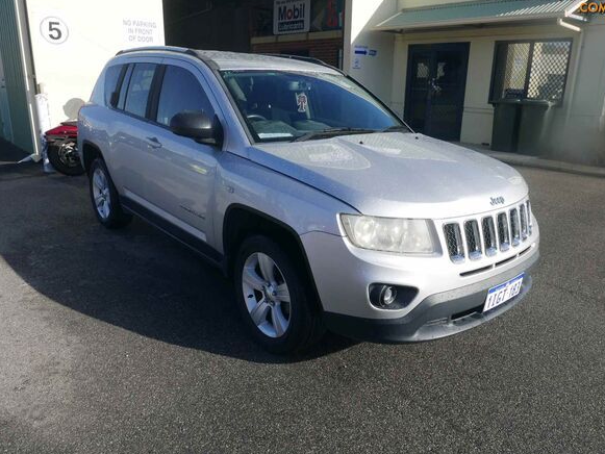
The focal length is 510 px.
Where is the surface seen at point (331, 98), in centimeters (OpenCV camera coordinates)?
(24, -105, 418)

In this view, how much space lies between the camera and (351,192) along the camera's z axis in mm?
2672

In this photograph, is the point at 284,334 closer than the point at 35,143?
Yes

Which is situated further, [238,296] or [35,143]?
[35,143]

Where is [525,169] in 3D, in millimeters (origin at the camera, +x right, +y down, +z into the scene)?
(4303, -1116, 9829)

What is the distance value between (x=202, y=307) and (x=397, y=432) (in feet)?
6.15

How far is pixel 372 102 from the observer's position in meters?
4.49

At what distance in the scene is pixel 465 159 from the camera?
342cm

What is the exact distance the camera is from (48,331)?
355 cm

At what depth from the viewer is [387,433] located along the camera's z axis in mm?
2577

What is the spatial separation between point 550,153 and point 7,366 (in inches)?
419

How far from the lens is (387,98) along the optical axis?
45.3 ft

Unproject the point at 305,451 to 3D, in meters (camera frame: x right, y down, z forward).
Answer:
(0.02, 1.07, 2.46)

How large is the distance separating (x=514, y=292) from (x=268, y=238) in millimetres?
1518

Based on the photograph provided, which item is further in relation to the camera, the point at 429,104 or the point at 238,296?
the point at 429,104

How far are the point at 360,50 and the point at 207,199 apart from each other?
10.2 metres

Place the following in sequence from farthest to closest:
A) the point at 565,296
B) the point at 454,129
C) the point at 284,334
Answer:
the point at 454,129, the point at 565,296, the point at 284,334

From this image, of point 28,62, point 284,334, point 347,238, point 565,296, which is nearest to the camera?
point 347,238

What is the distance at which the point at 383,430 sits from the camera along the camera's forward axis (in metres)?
2.60

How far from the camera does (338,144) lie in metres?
3.45

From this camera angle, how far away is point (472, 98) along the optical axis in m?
12.2

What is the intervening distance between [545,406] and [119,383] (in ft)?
7.81

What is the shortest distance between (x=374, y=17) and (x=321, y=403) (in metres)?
11.8
